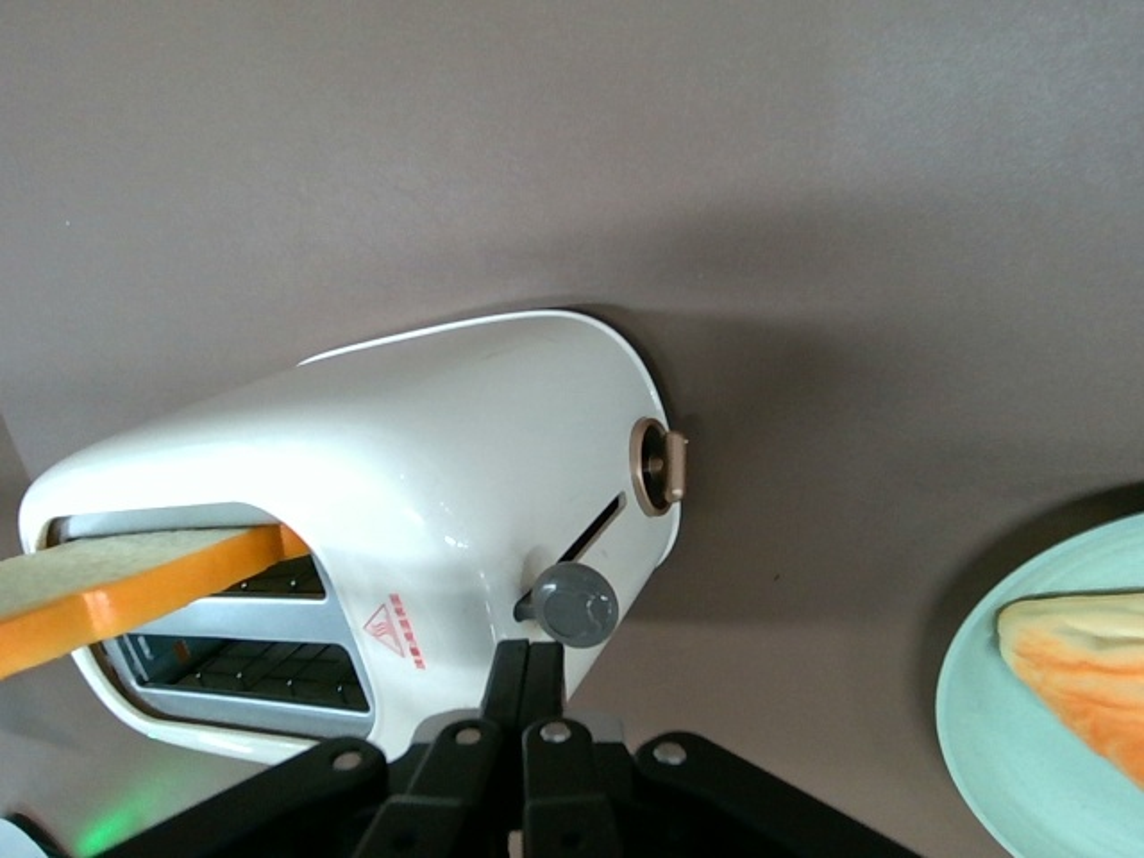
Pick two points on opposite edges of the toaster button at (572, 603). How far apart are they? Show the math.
Real span ~ 2.4 cm
Edge pixels: (534, 583), (615, 626)
Span in the image = sqrt((615 - 534)**2 + (626 - 583)**2) = 92 px
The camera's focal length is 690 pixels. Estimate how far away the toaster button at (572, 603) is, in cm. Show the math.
Distance = focal length * real span / span in the image = 690 * 2.4 / 92 = 18.0 cm
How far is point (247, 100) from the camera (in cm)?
35.0
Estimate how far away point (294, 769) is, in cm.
10.1
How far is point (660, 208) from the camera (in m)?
0.285
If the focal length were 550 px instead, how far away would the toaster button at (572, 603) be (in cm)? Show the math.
Distance = focal length * real span / span in the image = 550 * 2.4 / 92 = 14.3 cm
